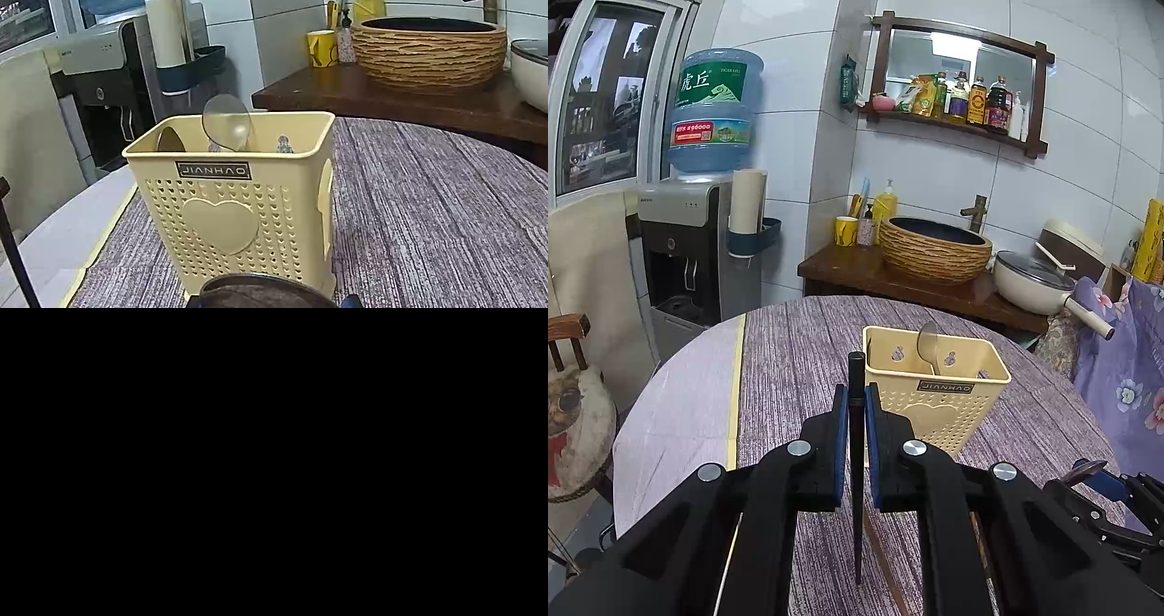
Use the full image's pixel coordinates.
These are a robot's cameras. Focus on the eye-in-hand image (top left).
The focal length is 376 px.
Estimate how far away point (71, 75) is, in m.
0.885
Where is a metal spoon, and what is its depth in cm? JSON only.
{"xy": [227, 124], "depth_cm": 26.8}
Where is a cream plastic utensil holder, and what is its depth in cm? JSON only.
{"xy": [239, 206], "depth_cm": 24.3}
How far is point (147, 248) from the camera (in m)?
0.409
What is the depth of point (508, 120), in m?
0.590
